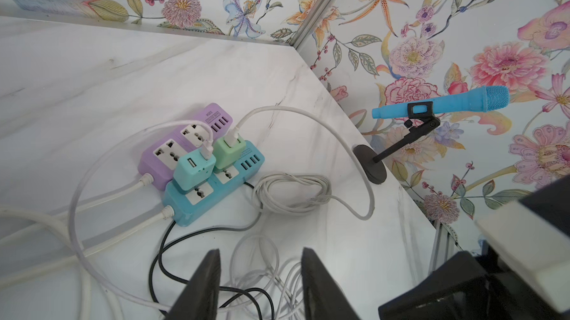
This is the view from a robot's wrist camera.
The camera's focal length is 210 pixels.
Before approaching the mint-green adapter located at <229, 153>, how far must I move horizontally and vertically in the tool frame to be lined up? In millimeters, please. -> The sideways and vertical offset from the gripper's axis to the mint-green adapter located at <229, 153> is 41 millimeters to the left and 46 millimeters down.
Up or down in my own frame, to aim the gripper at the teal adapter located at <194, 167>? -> In the gripper's own frame, pointing straight at the teal adapter located at <194, 167> requires the gripper to move down.
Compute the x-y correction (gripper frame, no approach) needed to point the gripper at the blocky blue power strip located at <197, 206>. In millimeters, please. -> It's 77 millimeters to the left and 94 millimeters down in the gripper's frame.
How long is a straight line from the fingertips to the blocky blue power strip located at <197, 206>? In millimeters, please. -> The gap is 181 millimeters.
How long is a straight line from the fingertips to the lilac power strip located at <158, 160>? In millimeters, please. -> The gap is 217 millimeters.
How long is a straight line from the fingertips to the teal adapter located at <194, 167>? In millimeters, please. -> The gap is 161 millimeters.
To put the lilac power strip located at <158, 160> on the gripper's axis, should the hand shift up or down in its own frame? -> In the tool frame, the vertical direction toward the lilac power strip located at <158, 160> is down.
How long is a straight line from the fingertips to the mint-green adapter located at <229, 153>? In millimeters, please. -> The gap is 181 millimeters.
